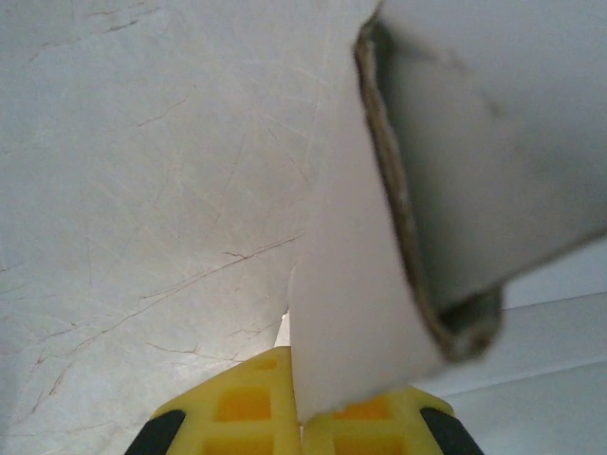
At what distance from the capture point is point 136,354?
130 mm

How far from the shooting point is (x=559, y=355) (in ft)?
0.568

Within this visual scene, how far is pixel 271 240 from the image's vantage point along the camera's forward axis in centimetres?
13.1

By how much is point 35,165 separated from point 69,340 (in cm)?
5.8

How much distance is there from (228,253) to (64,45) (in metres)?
0.079

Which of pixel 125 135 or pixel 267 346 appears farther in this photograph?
pixel 267 346

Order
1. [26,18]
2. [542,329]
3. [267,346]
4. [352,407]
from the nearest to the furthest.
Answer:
[352,407] → [26,18] → [267,346] → [542,329]

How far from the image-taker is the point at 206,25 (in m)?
0.113

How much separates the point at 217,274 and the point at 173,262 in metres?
0.016

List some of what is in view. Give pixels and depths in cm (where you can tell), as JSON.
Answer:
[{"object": "paper box", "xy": [474, 142]}, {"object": "marbled tabletop", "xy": [143, 190], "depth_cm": 11.9}]

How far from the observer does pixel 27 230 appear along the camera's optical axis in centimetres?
11.5

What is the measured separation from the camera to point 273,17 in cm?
11.6

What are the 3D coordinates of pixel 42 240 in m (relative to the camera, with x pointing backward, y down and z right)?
(-0.116, 0.004, -0.081)

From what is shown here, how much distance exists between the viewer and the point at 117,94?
11.2cm

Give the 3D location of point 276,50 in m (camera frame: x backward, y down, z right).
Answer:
(-0.118, -0.057, -0.007)

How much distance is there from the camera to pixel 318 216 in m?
0.131

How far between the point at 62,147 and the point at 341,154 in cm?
8.8

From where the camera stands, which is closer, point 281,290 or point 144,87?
point 144,87
